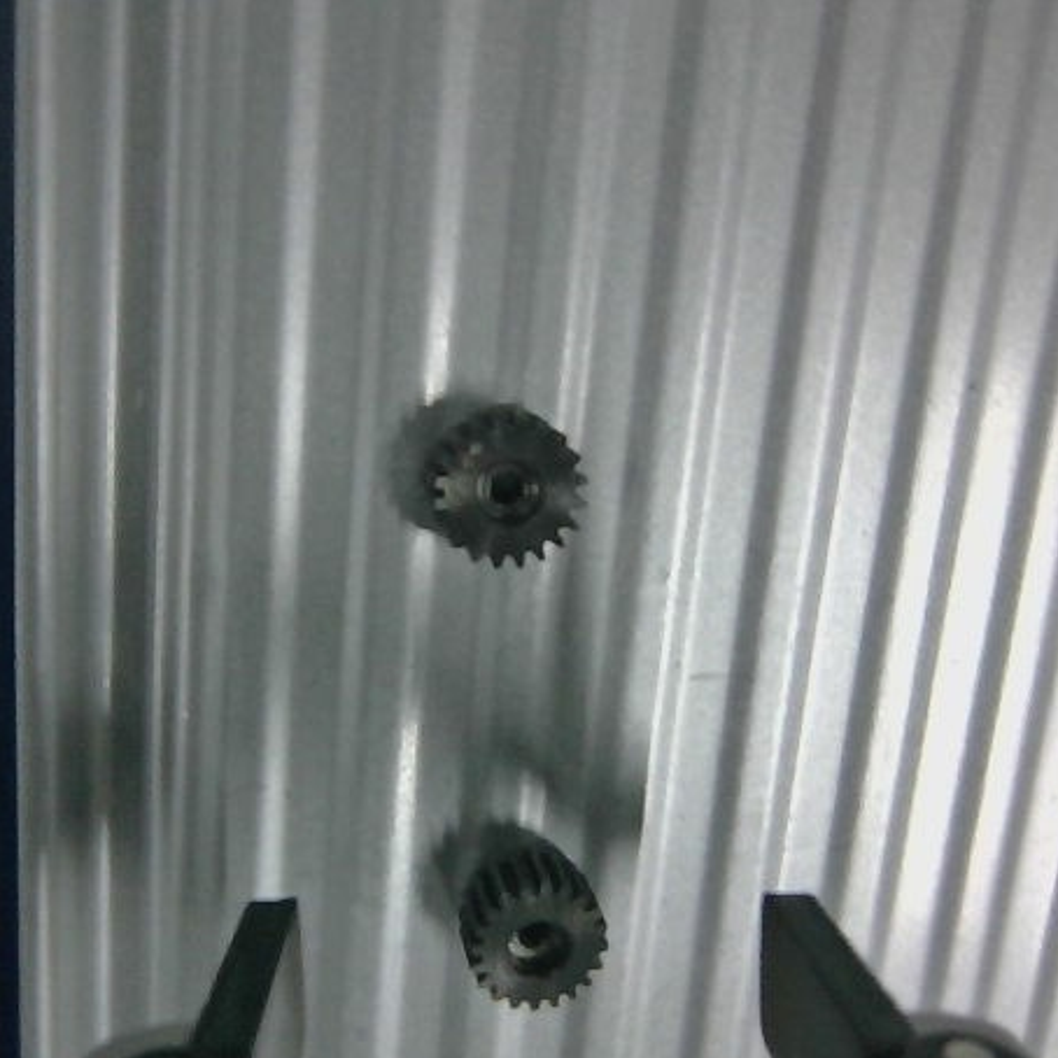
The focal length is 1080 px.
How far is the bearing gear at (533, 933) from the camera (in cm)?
15.9
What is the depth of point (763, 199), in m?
0.157
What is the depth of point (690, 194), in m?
0.156
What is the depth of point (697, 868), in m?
0.178
